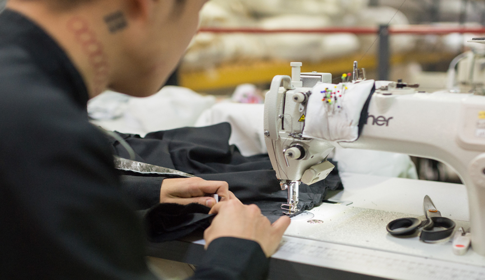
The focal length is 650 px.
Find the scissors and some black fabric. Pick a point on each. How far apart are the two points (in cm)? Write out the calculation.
Scissors: pixel (425, 222), depth ≈ 101.2 cm
Black fabric: pixel (222, 164), depth ≈ 124.8 cm
Offset in the image plane ≈ 33.5 cm
Depth offset = 124.8 - 101.2 = 23.6 cm
Distance = √(offset in the image plane² + depth offset²) = √(33.5² + 23.6²) = 41.0 cm
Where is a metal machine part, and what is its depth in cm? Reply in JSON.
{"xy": [291, 196], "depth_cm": 108.1}
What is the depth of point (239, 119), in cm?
151.4
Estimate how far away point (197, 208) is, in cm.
98.4
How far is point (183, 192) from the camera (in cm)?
103.5
